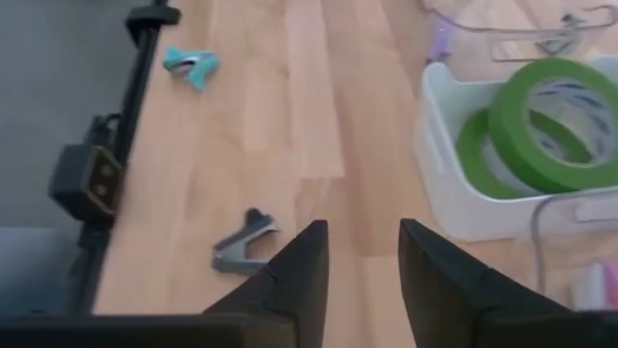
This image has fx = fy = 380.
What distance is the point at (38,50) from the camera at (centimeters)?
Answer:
Roughly 175.9 centimeters
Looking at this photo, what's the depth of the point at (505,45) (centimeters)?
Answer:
Roughly 45.8 centimeters
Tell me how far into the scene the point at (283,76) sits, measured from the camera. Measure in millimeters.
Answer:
Roughly 424 millimeters
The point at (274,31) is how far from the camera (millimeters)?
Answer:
Roughly 468 millimeters
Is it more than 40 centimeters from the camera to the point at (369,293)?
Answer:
No
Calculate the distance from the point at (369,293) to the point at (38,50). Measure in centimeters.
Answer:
Roughly 203.4 centimeters
